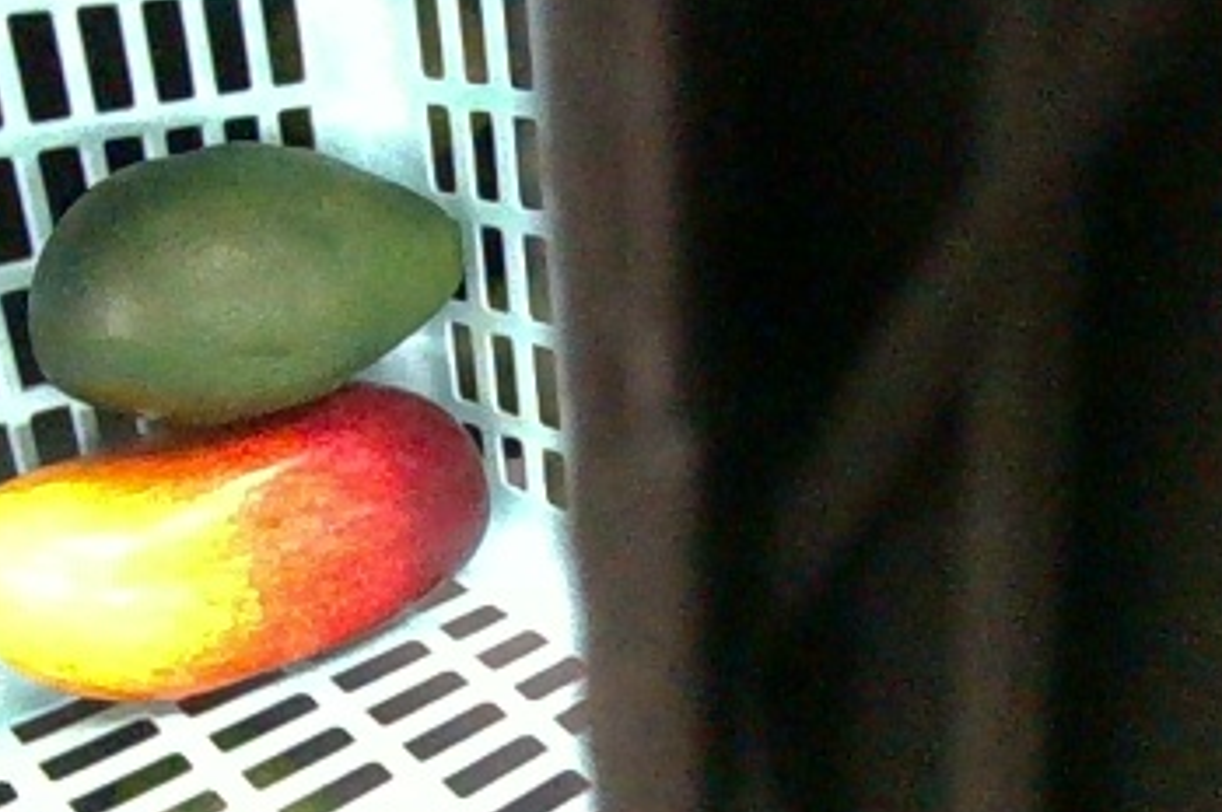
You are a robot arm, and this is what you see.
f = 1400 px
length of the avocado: 3.5 in
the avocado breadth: 2.2 in
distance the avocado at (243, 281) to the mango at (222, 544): 2.1 in
